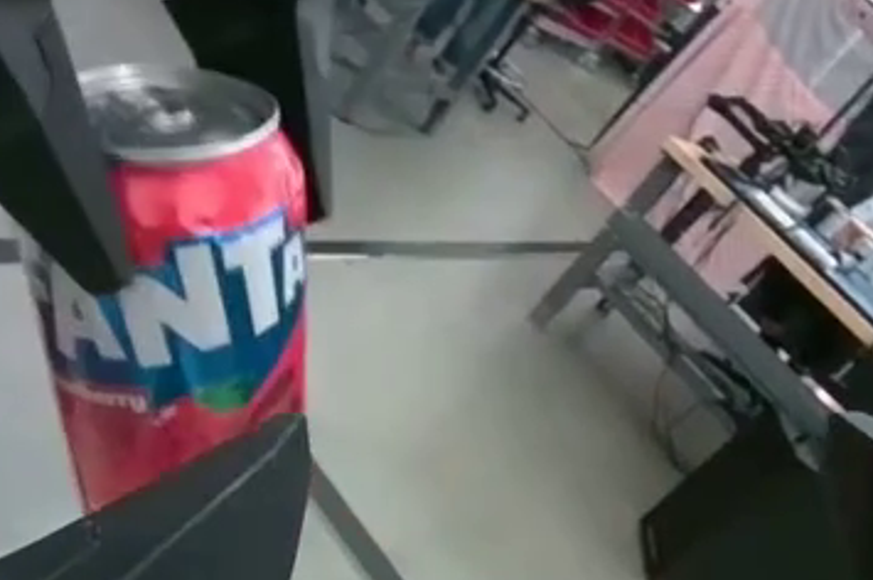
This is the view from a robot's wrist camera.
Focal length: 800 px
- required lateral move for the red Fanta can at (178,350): left
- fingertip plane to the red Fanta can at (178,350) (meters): 0.065
